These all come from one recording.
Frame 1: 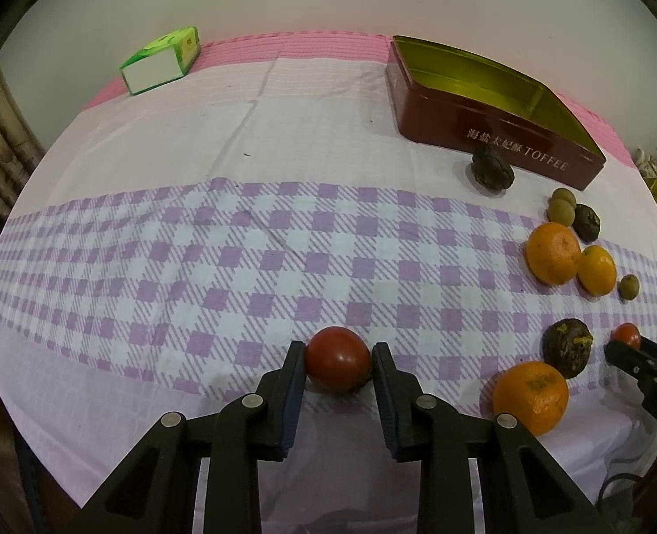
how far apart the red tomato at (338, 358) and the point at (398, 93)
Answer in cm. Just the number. 22.6
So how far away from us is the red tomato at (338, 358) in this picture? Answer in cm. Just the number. 10.1
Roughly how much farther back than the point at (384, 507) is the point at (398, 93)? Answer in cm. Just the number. 11.5
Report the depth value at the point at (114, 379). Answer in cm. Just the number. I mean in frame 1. 11.3
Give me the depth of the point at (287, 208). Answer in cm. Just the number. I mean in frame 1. 16.5
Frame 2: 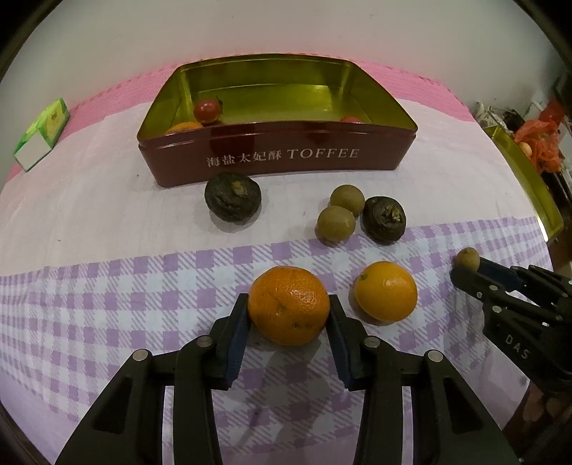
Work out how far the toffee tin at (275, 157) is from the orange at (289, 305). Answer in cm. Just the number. 11.3
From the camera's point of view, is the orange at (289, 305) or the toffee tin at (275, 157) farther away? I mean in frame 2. toffee tin
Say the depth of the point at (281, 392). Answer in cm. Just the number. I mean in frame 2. 10.8
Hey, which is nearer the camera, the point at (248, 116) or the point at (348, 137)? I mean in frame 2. point at (348, 137)
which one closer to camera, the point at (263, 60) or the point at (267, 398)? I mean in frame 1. point at (267, 398)
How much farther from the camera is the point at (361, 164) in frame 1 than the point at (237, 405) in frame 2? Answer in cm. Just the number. 8.3
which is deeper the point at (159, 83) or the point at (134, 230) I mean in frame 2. point at (159, 83)
